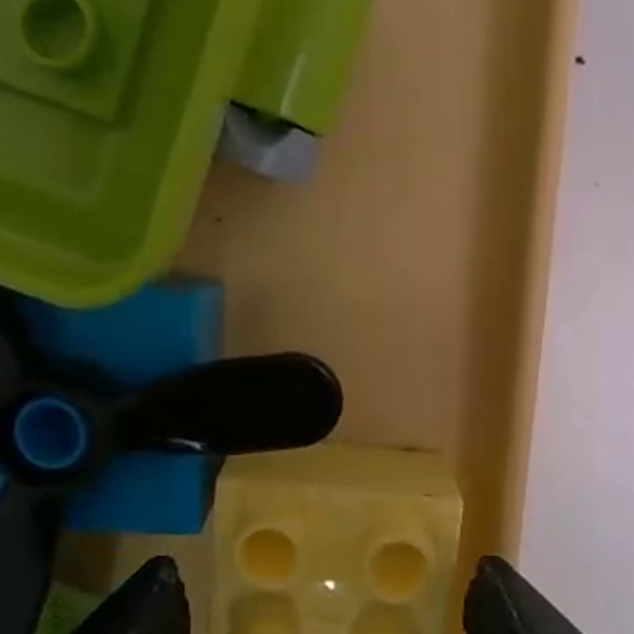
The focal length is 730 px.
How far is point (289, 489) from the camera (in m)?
0.09
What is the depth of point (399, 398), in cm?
11.0
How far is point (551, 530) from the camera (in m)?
0.11
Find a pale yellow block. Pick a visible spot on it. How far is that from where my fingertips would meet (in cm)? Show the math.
Where the fingertips would meet: at (323, 597), depth ≈ 9.5 cm
Pale yellow block: at (330, 627), depth ≈ 9.4 cm
Forward = object depth - fingertip depth = 9.4 - 9.5 = -0.1 cm
Right of the fingertips ≈ 0.1 cm
Down from the fingertips ≈ 0.4 cm
Straight-line distance = sqrt(forward^2 + right^2 + down^2) = sqrt((-0.1)^2 + 0.1^2 + 0.4^2) = 0.4 cm
